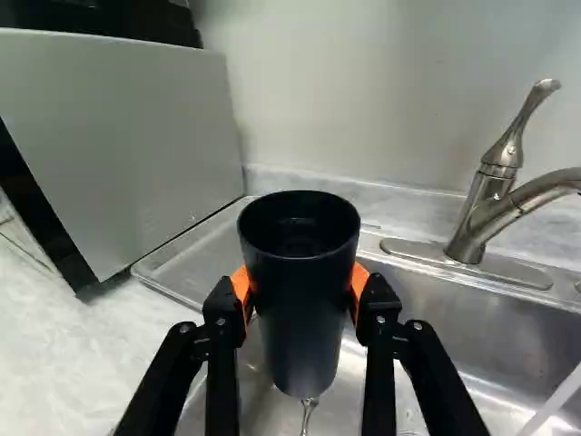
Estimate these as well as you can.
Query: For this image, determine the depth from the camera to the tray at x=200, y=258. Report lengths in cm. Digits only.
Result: 39.6
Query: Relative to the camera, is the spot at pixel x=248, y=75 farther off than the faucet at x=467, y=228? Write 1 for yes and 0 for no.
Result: 1
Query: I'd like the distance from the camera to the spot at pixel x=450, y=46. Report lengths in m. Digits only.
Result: 0.333
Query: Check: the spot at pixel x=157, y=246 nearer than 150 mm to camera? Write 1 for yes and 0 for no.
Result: 0
